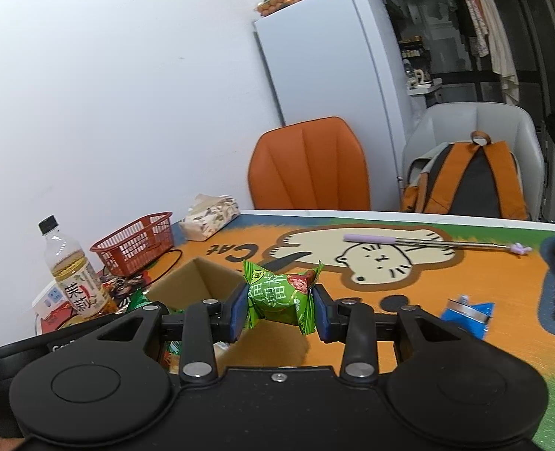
In this picture, how far from the camera is pixel (160,405)? Answer: 4.2 centimeters
How far from the camera would you say the cat mat @ (413,292) is? Answer: 31.1 centimeters
what depth is the light green snack packet @ (281,299) at Answer: 12.6 centimeters
Estimate depth: the blue packet @ (466,312). Answer: 22.3 centimeters
Can you tell how far the purple-handled stick @ (431,243) is from the camera? Answer: 37.7 centimeters
please estimate depth for pixel (212,296) Answer: 34.9 centimeters
What is the distance between the light green snack packet @ (281,299) and pixel (93,204), measured point to point? Answer: 77.2 centimeters
